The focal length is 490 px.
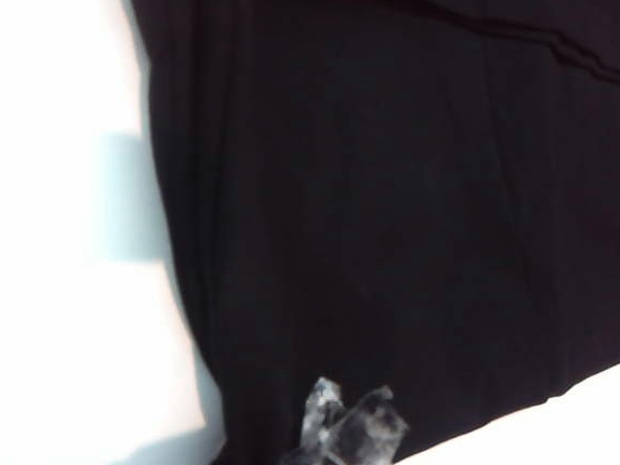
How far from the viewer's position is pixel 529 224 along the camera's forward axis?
0.188 metres

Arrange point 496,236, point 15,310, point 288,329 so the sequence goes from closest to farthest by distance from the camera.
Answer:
point 15,310 → point 288,329 → point 496,236

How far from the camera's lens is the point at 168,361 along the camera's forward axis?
0.101 m

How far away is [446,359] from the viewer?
151 mm

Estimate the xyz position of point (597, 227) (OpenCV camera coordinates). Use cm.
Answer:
(13.5, -0.2, 23.0)

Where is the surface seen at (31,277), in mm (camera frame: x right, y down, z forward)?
(-49, 8, 87)

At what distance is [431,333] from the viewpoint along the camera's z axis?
0.148 m

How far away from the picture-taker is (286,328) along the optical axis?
11.7 centimetres

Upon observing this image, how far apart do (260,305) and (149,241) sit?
28 millimetres

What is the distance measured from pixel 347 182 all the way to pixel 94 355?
0.259ft

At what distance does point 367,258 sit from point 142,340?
0.067 meters

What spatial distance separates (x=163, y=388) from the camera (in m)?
0.101

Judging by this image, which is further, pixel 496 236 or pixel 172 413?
pixel 496 236

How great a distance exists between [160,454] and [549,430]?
0.161 meters

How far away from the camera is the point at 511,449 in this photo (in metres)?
0.176

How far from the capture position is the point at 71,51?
98mm

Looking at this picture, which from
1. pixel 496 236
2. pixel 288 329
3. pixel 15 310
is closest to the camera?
pixel 15 310

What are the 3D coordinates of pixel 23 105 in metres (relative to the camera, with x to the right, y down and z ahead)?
(-0.052, -0.023, 0.091)

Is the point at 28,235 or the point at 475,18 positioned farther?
the point at 475,18

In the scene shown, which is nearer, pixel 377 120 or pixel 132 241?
pixel 132 241

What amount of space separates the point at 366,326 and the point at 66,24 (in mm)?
98

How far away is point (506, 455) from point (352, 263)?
0.326 ft

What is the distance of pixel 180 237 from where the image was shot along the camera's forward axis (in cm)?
10.4
